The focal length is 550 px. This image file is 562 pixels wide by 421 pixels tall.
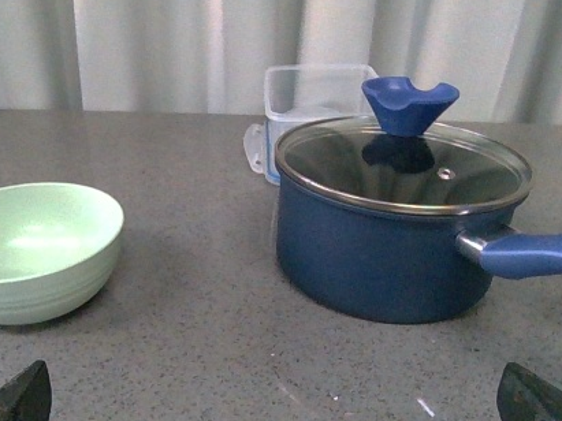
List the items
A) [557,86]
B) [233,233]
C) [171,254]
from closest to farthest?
[171,254], [233,233], [557,86]

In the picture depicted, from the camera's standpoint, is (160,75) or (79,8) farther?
(160,75)

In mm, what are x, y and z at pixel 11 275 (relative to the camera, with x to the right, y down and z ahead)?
(-200, 48, 383)

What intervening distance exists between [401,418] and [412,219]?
0.366 feet

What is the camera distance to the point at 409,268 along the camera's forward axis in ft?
1.13

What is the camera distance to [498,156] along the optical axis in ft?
1.32

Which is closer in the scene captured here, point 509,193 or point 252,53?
point 509,193

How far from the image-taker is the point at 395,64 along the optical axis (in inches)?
30.78

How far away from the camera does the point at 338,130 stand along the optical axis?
437 millimetres

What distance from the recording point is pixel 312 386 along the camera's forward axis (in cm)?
31.3

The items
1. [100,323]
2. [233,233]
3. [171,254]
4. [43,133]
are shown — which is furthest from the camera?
[43,133]

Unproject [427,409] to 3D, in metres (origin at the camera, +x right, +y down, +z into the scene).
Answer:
(0.081, 0.111, 0.304)

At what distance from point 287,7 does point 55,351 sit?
56.9cm

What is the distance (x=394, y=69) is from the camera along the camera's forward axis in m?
0.79

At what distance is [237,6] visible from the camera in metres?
0.72

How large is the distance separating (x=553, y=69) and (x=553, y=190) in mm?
294

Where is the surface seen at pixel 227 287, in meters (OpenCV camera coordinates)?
(-0.039, 0.057, 0.396)

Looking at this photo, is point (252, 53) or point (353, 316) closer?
point (353, 316)

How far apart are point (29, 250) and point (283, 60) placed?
0.48 meters

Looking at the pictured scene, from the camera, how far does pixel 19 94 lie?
76.7cm

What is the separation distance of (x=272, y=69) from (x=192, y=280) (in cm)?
40.9

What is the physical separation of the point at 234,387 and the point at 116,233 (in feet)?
0.40

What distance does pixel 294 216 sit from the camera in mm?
377
